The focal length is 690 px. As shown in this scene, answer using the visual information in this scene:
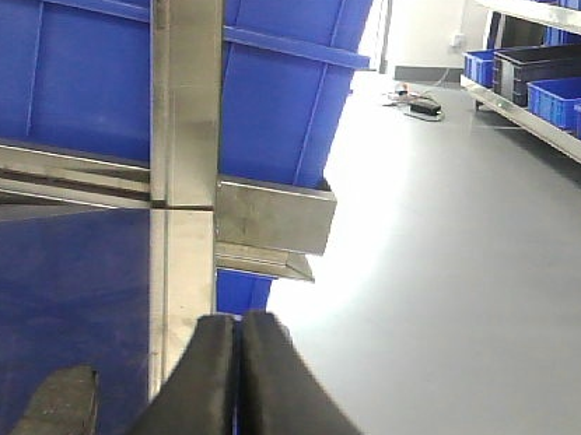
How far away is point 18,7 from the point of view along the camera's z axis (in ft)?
2.162

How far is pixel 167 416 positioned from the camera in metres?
0.085

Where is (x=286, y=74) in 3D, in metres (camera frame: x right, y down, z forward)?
(-0.004, -0.151, 0.728)

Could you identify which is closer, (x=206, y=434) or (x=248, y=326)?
(x=206, y=434)

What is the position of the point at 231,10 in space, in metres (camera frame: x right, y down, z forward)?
(-0.059, -0.209, 0.687)

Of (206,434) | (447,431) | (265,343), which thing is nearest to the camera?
(206,434)

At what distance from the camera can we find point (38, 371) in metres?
0.401

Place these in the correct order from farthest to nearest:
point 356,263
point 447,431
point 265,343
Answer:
point 356,263 → point 447,431 → point 265,343

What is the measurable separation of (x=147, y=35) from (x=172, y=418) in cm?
64.8

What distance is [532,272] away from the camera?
2.793 metres

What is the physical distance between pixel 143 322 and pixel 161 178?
0.734 ft

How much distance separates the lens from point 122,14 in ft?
2.164

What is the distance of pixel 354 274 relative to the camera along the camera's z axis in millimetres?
2657

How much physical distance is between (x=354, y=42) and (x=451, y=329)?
1.789m

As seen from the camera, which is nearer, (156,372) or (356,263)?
(156,372)

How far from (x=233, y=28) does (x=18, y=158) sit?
25.2 cm

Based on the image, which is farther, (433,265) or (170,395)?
(433,265)

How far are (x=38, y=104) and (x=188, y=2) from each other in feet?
0.716

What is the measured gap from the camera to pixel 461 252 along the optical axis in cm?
291.7

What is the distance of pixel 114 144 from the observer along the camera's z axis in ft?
2.388

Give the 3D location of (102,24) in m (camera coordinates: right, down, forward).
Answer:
(-0.187, -0.194, 0.674)

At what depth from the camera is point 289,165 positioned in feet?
2.529

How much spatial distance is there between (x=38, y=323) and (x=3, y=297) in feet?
0.152
